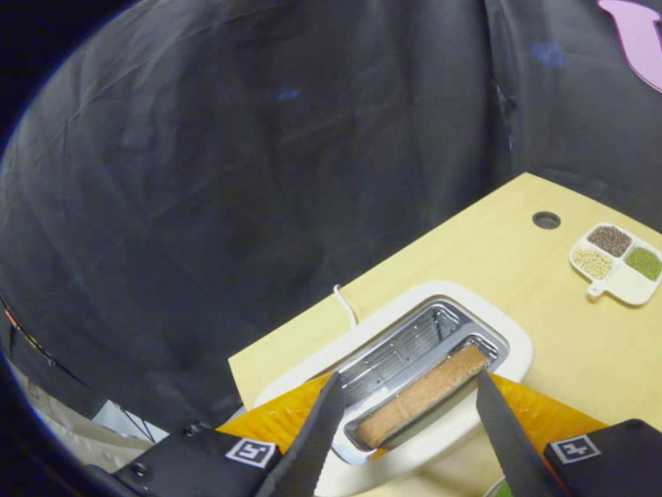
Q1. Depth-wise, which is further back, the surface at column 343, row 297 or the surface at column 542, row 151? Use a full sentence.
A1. Of the two, the surface at column 343, row 297 and the surface at column 542, row 151, the farther is the surface at column 542, row 151.

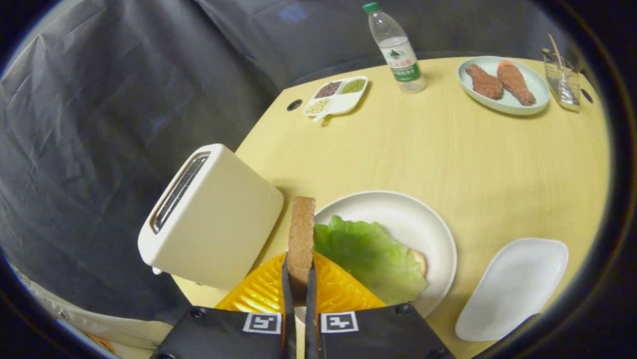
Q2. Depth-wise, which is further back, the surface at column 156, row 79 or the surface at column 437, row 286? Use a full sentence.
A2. Of the two, the surface at column 156, row 79 and the surface at column 437, row 286, the farther is the surface at column 156, row 79.

